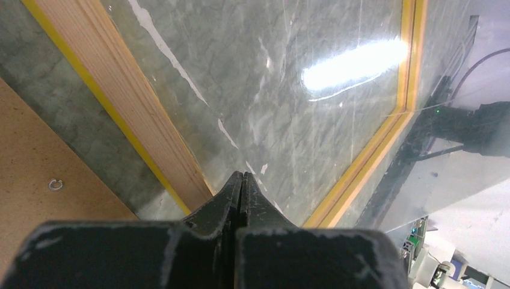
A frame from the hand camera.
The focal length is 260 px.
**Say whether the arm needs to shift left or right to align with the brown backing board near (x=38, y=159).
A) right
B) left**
B

